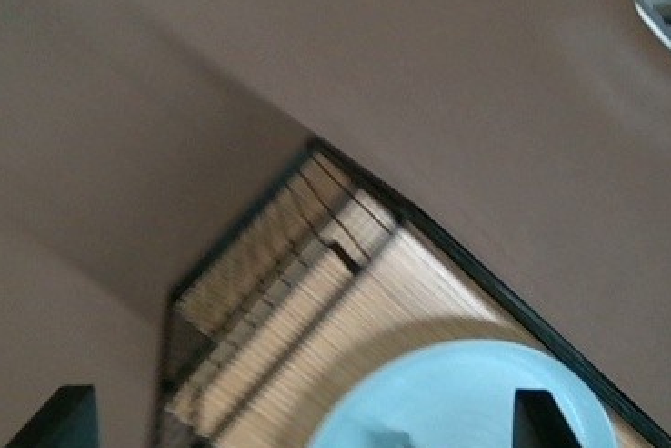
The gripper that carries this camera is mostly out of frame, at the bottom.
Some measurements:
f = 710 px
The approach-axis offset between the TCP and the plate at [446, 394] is 20.5 centimetres.
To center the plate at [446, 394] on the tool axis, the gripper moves 6.2 centimetres right and 8.0 centimetres down.
